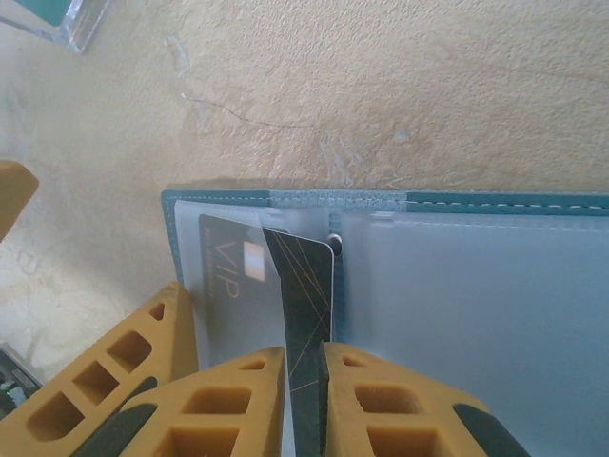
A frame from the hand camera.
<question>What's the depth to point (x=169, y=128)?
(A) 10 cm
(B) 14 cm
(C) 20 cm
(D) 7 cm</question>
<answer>(B) 14 cm</answer>
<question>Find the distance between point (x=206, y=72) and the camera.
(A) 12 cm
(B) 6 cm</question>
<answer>(A) 12 cm</answer>
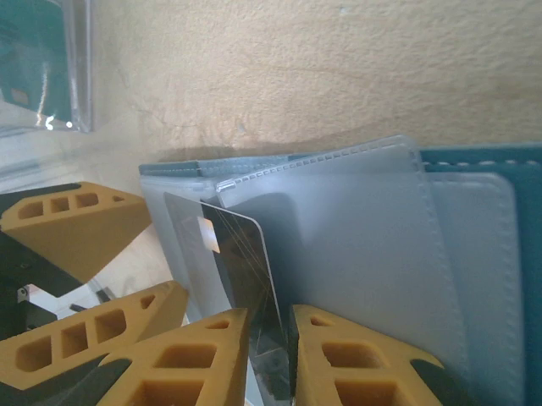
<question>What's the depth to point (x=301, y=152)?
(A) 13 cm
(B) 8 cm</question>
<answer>(B) 8 cm</answer>
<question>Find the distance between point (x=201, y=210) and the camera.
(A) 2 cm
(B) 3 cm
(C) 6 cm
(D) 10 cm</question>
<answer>(D) 10 cm</answer>
